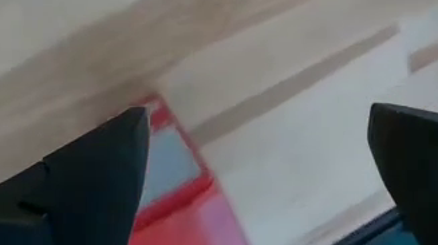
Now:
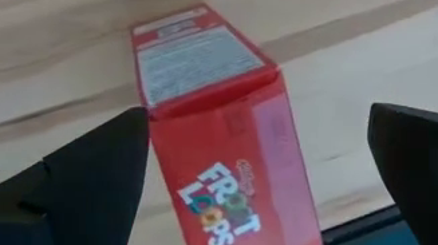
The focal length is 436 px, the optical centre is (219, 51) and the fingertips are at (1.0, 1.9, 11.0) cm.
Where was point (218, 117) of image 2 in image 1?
[173, 223]
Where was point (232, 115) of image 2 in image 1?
[183, 219]
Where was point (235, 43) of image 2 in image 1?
[179, 147]
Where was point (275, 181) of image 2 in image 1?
out of view
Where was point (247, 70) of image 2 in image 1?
[187, 182]
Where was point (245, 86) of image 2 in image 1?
[184, 194]
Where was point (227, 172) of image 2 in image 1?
out of view
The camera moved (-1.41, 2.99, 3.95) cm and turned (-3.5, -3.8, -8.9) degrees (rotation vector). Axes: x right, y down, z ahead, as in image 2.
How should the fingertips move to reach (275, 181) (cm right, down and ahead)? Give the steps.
Same point in image 1: out of view, so can't triangulate
Estimated depth: about 13.7 cm
Right of the camera = (x - centre x) * depth / focal length = (275 - 219) * 13.7 / 436 = 1.8 cm
Down from the camera = (y - centre y) * depth / focal length = (181 - 51) * 13.7 / 436 = 4.1 cm
From the fingertips = (right, down, depth) - fingertips = (1.8, 4.1, 13.7) - (1.0, 1.9, 11.0) = (0.8, 2.2, 2.7) cm
Between the fingers? no
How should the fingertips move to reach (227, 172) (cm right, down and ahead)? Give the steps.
Same point in image 1: out of view, so can't triangulate
Estimated depth: about 13.2 cm
Right of the camera = (x - centre x) * depth / focal length = (227 - 219) * 13.2 / 436 = 0.2 cm
Down from the camera = (y - centre y) * depth / focal length = (172 - 51) * 13.2 / 436 = 3.7 cm
From the fingertips = (right, down, depth) - fingertips = (0.2, 3.7, 13.2) - (1.0, 1.9, 11.0) = (-0.8, 1.8, 2.2) cm
Between the fingers? no
